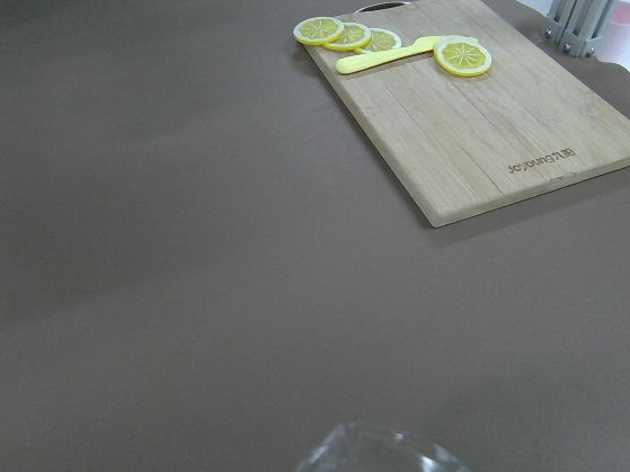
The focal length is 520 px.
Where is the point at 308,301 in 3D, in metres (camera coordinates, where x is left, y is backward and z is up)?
(0.005, -0.384, -0.048)

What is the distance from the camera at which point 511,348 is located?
0.36 metres

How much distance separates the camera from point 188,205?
0.45 meters

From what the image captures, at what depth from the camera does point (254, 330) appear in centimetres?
36.9

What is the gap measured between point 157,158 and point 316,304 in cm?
21.7

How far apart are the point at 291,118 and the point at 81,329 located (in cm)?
27.6

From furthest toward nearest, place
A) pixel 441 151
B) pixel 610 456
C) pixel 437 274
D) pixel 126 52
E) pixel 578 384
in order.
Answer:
pixel 126 52, pixel 441 151, pixel 437 274, pixel 578 384, pixel 610 456

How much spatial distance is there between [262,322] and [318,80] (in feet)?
1.00

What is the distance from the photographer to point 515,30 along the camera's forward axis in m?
0.60

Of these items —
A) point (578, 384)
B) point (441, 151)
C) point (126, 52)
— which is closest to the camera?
point (578, 384)

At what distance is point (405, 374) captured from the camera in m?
0.35

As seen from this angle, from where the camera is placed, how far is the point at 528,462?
311 millimetres

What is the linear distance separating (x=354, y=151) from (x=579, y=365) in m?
0.26

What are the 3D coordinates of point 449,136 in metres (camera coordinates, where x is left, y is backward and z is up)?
(-0.124, -0.478, 0.092)

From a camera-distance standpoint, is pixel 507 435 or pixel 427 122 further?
pixel 427 122

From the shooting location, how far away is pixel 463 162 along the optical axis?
0.46m

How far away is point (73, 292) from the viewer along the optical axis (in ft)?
1.28

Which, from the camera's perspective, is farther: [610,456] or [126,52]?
[126,52]

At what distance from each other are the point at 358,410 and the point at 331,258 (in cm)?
12.2

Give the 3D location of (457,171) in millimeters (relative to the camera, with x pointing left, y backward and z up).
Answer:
(-123, -449, 56)

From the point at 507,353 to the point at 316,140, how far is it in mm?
262

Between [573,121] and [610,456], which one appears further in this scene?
[573,121]

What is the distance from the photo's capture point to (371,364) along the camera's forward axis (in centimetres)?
35.2
